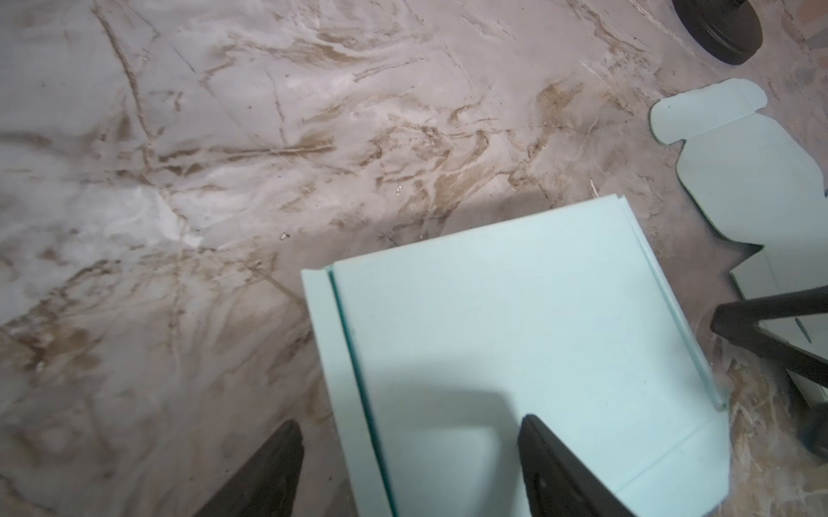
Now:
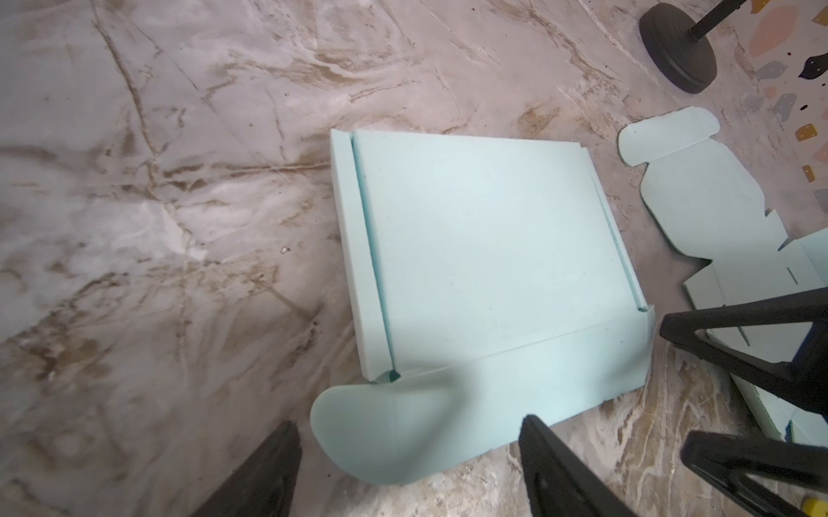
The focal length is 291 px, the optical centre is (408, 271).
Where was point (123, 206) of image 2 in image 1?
[117, 192]
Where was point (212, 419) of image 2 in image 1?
[205, 415]
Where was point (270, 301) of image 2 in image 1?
[268, 290]
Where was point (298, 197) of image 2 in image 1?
[298, 182]
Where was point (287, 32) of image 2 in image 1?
[289, 12]
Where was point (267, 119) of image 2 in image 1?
[267, 101]
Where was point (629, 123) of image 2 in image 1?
[662, 98]
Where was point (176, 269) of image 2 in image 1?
[170, 256]
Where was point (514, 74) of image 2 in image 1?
[532, 49]
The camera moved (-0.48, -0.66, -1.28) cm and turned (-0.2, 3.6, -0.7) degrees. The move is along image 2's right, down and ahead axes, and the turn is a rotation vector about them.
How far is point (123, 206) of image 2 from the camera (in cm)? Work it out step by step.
Match in image 1: (117, 192)
Lens distortion: small
Corrected for the turn = (117, 192) rotated by (0.2, -3.6, 0.7) degrees = (79, 181)
Shift in x = 79 - 123 = -44 px
Pixels from centre = 79 - 408 = -329 px
Depth = (focal length * move right - pixels from centre * move ahead) / shift = (291 * (-0.48) - (-329) * (-1.28)) / (-44) = (-139.68 - 421.12) / (-44) = -560.8 / (-44) = 12.7 cm
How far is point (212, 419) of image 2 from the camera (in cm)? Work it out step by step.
Match in image 1: (205, 415)
Lens distortion: small, but non-square pixels can throw off triangulation
Estimated depth: about 11.9 cm
